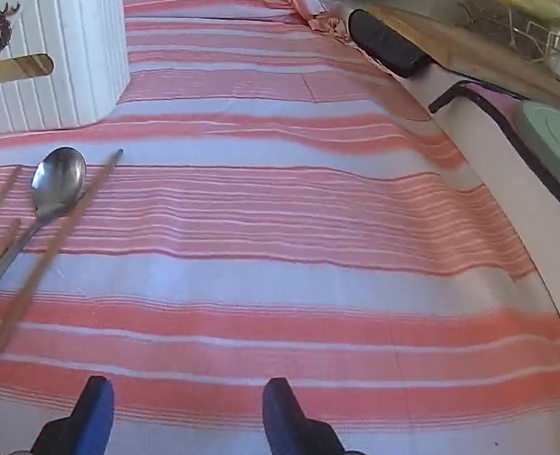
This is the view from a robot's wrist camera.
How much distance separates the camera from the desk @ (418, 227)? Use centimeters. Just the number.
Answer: 22.0
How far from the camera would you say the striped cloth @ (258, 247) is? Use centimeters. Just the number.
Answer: 19.1
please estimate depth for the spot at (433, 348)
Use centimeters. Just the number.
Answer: 15.8
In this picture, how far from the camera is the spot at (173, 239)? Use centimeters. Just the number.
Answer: 18.9
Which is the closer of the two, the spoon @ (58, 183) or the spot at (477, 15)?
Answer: spoon @ (58, 183)
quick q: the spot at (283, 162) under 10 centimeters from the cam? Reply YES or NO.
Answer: NO.
